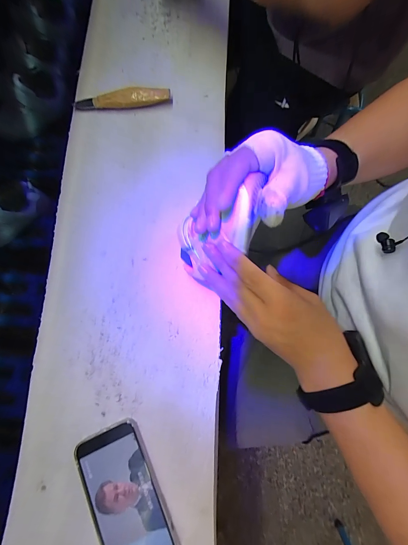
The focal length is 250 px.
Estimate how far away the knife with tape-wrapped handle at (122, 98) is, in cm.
41.5
